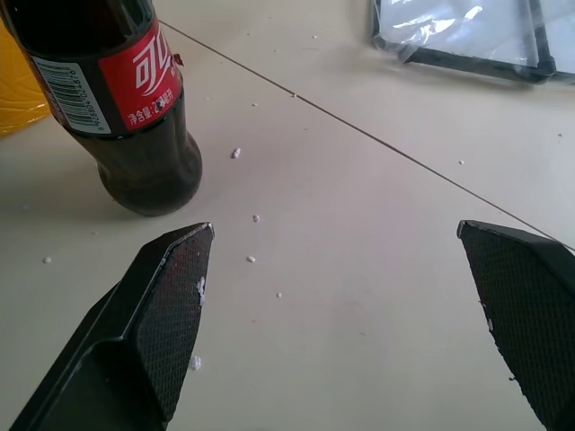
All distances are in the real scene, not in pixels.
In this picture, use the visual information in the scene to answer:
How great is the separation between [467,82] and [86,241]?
0.302m

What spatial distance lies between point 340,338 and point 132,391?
0.132 meters

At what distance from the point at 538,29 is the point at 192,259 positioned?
394mm

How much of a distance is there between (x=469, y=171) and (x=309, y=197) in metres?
0.117

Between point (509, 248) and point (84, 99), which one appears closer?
point (509, 248)

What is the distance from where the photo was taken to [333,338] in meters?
0.178

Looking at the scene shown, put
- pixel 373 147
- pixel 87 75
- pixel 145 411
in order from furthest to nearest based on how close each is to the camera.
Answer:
pixel 373 147 → pixel 87 75 → pixel 145 411

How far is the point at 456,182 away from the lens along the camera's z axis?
0.238 m

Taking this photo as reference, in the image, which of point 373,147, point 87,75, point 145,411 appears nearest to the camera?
point 145,411

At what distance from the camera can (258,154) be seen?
237 mm

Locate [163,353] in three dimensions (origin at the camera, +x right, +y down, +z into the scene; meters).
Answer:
(-0.023, 0.026, 0.066)

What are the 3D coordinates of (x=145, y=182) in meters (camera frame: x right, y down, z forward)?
(-0.077, -0.018, 0.197)

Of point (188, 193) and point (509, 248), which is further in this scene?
point (188, 193)

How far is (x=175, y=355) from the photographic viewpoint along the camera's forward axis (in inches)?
2.82

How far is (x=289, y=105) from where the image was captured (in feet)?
0.853

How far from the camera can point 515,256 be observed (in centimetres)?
7.6

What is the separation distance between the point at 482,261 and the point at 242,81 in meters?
0.221

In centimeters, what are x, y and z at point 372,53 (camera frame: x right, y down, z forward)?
(7.5, -13.6, 29.9)

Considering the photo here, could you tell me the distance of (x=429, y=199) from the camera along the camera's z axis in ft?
0.746

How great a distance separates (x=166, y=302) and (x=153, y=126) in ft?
0.359

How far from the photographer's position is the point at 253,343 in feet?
0.569

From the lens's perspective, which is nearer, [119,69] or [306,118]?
[119,69]

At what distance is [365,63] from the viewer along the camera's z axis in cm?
29.2
